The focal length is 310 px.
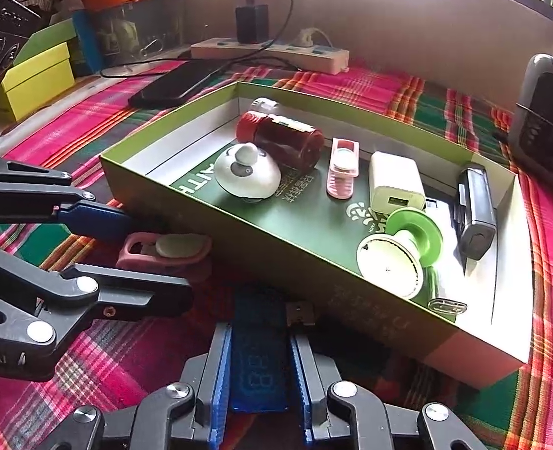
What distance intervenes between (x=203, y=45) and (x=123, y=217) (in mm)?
432

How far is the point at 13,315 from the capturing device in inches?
2.22

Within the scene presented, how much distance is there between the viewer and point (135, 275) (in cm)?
10.4

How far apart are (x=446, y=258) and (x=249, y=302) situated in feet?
0.344

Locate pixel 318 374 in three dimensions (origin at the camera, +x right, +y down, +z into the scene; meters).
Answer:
(0.013, 0.044, 0.083)

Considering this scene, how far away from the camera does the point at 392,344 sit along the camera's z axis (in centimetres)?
11.7

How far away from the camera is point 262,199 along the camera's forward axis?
18.0cm

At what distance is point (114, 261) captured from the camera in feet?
0.505

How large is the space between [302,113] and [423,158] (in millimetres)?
101

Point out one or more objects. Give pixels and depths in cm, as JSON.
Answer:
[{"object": "green box", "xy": [383, 319], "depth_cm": 11.0}, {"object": "blue tester", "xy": [261, 359], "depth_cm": 10.6}]

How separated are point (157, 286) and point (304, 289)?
0.060 metres

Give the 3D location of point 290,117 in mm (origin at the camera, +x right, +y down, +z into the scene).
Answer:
(12, -89, 243)

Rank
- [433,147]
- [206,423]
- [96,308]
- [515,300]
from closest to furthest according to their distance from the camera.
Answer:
[206,423] < [96,308] < [515,300] < [433,147]

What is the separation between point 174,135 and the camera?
212 millimetres

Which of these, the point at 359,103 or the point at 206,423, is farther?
the point at 359,103

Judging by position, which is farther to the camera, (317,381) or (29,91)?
(29,91)

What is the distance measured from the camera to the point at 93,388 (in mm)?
103

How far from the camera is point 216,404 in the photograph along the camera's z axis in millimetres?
70
